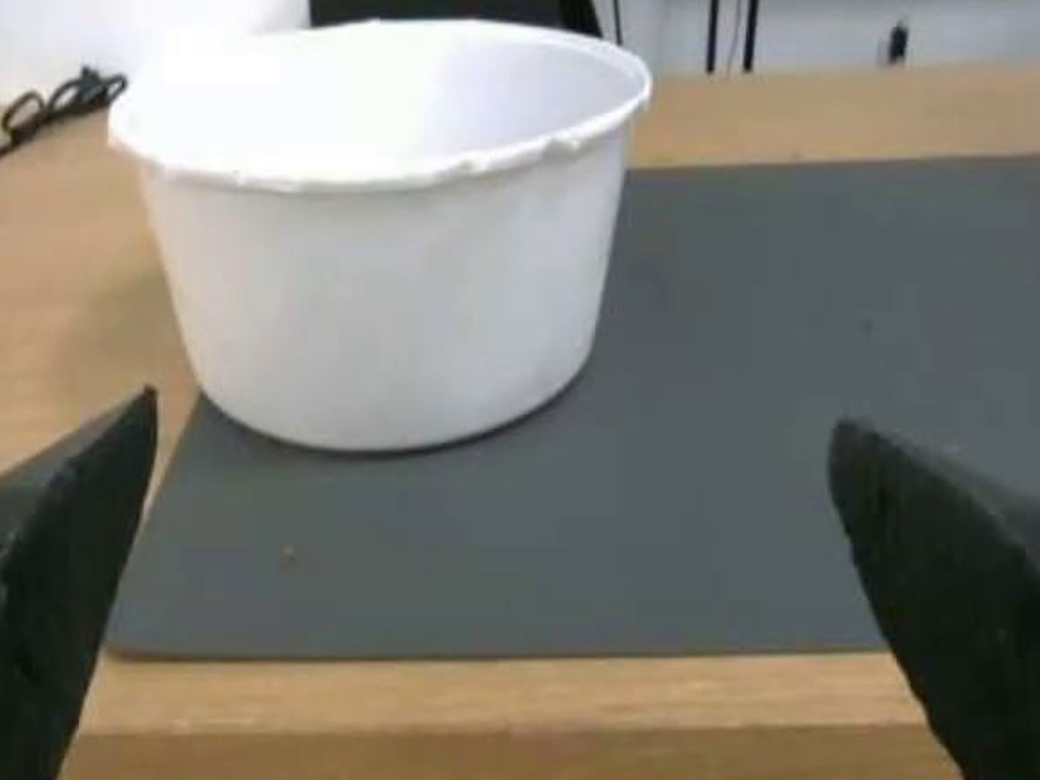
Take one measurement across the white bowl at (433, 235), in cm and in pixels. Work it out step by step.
Actual span ~ 18.1 cm
Endpoints: (156, 235), (610, 235)
Apparent span = 610 - 156 = 454 px
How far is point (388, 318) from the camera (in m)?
0.32
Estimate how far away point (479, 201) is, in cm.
30.3
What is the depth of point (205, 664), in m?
0.29
